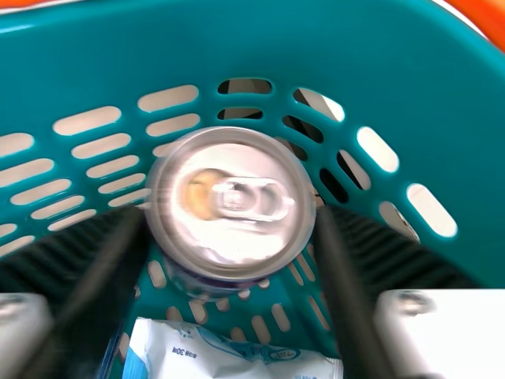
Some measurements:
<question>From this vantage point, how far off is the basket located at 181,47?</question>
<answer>About 11.1 cm</answer>
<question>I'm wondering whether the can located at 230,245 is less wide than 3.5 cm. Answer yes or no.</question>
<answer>No</answer>
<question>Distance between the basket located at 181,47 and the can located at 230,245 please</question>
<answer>About 7.3 cm</answer>
